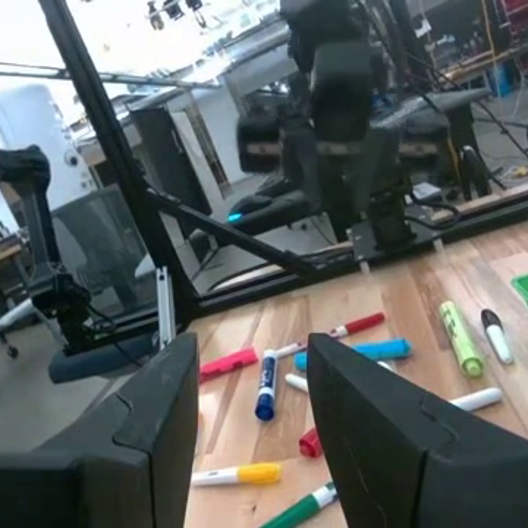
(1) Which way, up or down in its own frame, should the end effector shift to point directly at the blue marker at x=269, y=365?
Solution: Down.
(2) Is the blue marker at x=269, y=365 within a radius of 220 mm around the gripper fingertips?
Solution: No.
